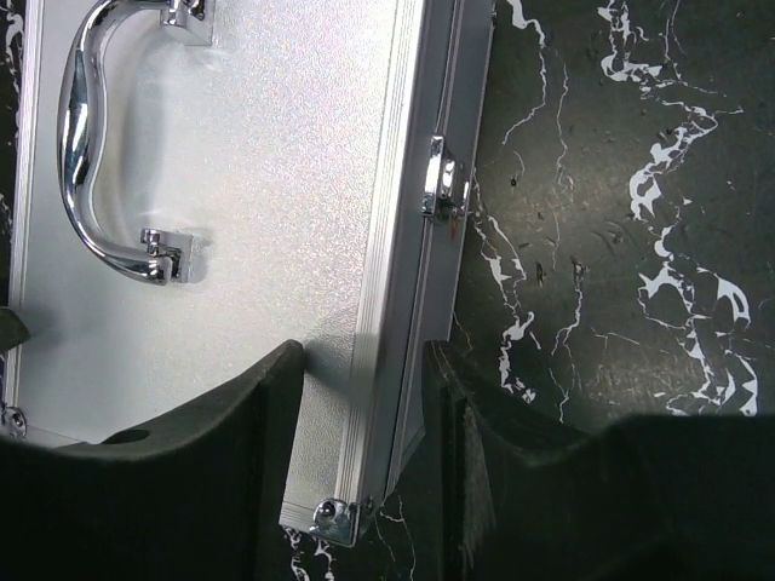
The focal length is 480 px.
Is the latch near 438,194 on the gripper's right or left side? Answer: right
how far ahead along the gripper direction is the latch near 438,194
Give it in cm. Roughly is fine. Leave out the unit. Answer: 5
